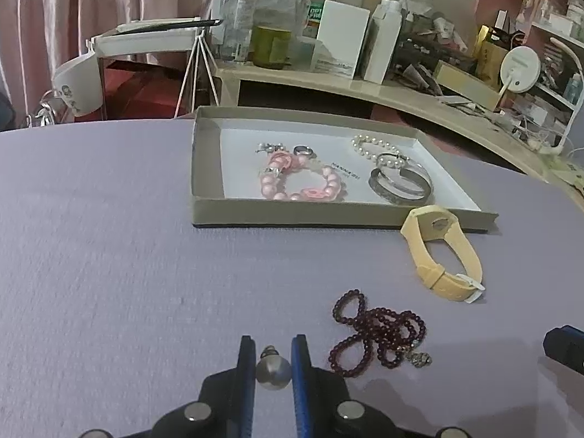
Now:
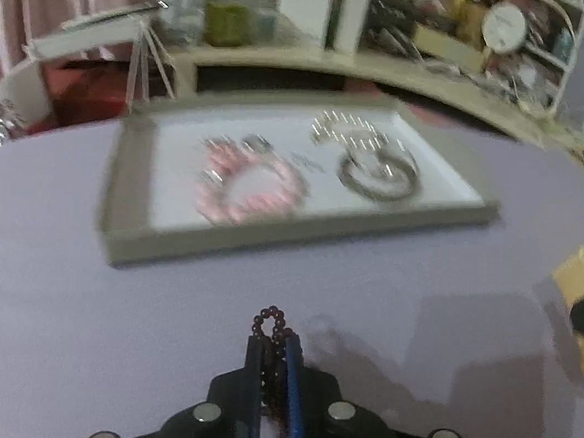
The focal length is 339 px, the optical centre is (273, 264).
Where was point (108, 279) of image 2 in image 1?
[190, 236]
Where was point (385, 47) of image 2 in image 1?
[409, 80]
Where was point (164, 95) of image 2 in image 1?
[208, 104]
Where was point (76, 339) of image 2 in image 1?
[163, 274]
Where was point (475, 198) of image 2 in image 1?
[475, 209]
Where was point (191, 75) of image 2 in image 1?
[236, 89]
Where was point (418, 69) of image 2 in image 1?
[438, 102]
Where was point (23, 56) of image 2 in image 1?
[77, 52]
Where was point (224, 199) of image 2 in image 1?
[283, 188]
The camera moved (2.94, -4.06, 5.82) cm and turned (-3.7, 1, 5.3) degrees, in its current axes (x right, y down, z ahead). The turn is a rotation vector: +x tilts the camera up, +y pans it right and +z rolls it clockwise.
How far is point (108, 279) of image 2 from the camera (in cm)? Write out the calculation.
Same point in image 1: (190, 236)
Lens distortion: too large to triangulate
Estimated depth ≈ 18.3 cm
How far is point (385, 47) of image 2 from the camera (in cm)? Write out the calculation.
Same point in image 1: (409, 80)
Lens distortion: too large to triangulate
Estimated depth ≈ 72.5 cm
